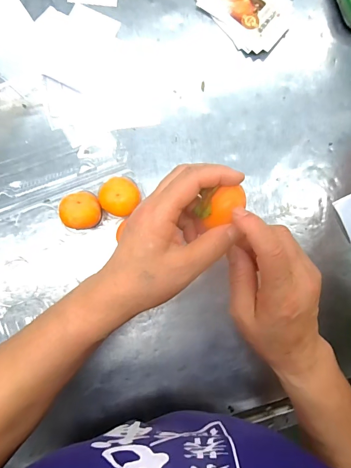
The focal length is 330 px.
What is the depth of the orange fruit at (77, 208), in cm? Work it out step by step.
Edge pixels: (58, 210), (102, 210)
True size ≈ 5.7 cm
Apparent size = 102 − 58 = 44 px
Distance = focal length × true size / apparent size = 330 × 5.7 / 44 = 42.8 cm
